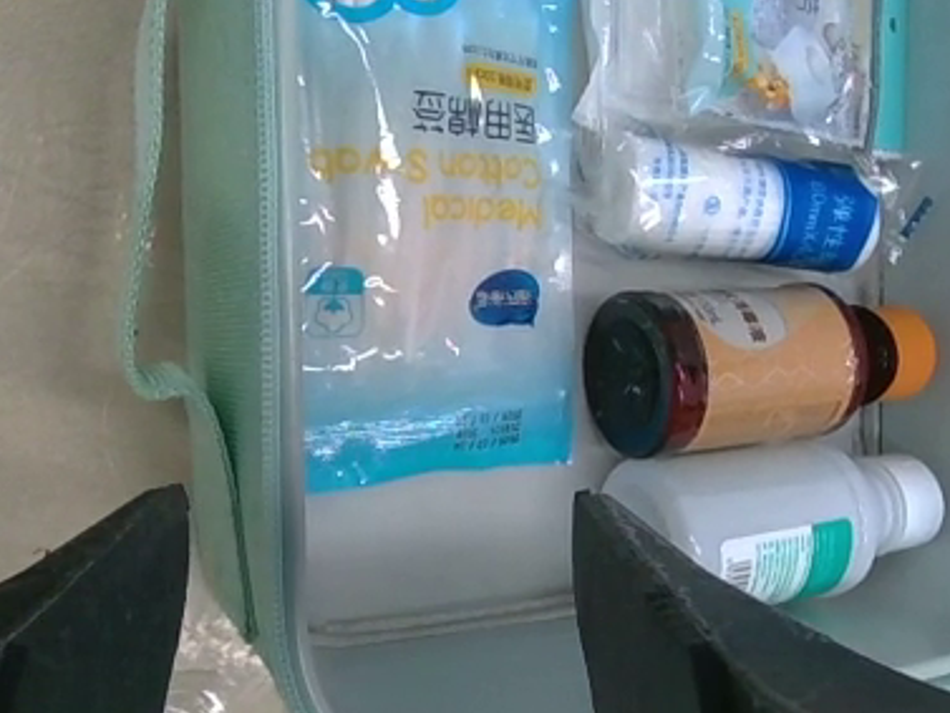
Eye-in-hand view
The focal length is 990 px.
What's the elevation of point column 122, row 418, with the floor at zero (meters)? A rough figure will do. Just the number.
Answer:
0.00
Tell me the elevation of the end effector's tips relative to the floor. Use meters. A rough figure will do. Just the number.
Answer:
0.11
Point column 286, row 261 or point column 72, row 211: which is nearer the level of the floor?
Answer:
point column 72, row 211
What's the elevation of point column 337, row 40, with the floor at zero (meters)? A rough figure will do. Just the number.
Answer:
0.03
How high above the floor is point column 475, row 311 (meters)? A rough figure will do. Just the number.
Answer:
0.02
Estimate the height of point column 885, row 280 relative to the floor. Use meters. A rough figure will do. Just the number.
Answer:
0.03
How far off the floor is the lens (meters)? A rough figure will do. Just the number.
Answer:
0.25
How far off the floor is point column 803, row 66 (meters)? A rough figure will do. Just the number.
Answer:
0.04
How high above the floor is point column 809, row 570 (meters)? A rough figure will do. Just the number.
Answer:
0.05
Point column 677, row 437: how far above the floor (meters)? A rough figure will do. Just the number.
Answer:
0.04
